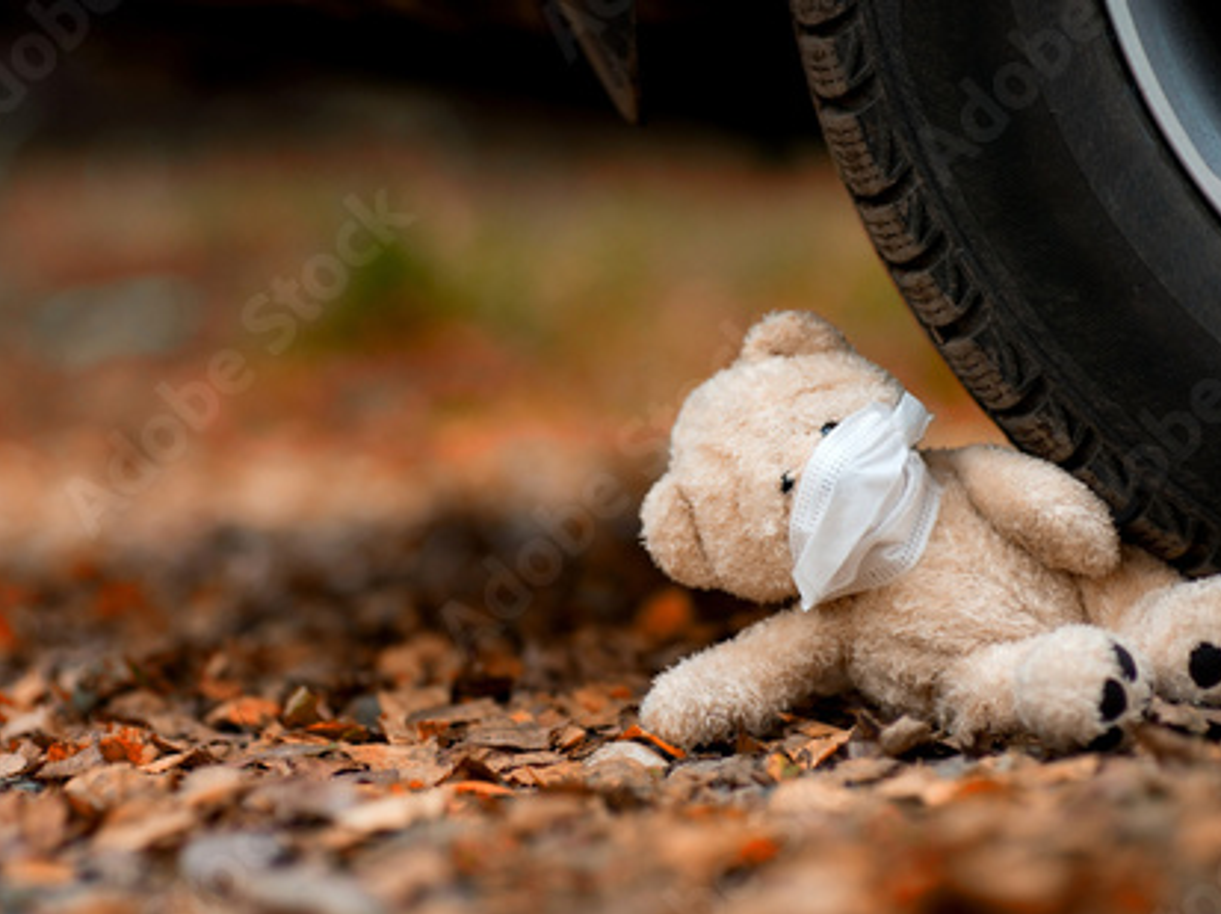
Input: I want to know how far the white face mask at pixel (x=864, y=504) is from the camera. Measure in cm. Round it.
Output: 82
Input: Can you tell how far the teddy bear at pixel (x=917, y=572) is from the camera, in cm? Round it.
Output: 84
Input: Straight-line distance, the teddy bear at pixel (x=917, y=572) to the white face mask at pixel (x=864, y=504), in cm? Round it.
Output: 4
